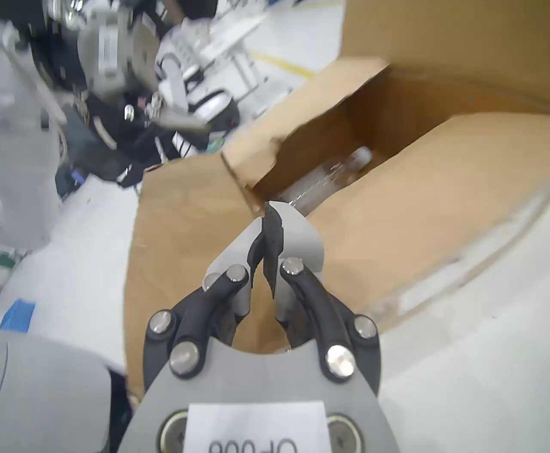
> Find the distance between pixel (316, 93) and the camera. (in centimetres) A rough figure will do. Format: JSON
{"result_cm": 27}
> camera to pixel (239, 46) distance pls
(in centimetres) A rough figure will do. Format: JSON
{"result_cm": 174}
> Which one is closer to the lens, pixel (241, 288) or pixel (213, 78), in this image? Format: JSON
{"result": "pixel (241, 288)"}
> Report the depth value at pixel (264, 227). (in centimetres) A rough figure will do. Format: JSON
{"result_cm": 12}
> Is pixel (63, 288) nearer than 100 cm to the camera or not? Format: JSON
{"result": false}
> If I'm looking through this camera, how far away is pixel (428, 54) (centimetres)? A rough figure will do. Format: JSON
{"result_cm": 18}
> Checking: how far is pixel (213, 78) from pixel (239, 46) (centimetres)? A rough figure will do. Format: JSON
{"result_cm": 240}
